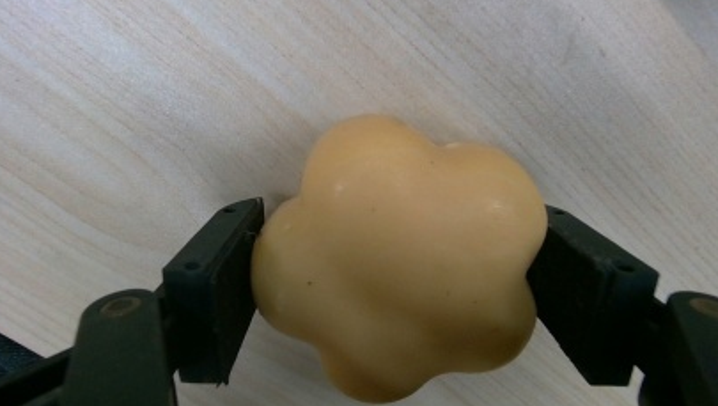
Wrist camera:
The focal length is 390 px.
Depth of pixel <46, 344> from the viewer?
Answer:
11.8 centimeters.
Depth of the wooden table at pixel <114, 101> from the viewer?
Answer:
9.6 centimeters.
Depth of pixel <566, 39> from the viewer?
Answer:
9.8 centimeters.
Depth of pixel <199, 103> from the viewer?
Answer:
9.7 centimeters.
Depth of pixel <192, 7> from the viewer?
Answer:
9.0 centimeters.
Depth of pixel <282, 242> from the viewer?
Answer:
6.9 centimeters.
